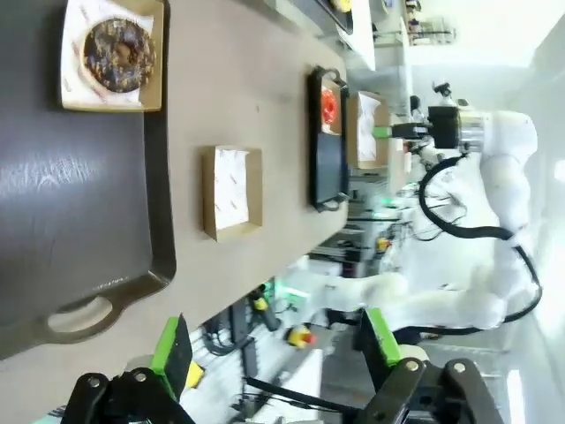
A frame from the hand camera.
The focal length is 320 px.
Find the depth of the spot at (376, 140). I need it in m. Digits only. 0.605
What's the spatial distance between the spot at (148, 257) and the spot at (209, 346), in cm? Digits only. 43.6
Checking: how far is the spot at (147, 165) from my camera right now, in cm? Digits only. 36.9
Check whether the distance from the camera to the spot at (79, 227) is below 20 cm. no
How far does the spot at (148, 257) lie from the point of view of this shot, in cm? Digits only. 38.7
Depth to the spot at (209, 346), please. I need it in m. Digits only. 0.731
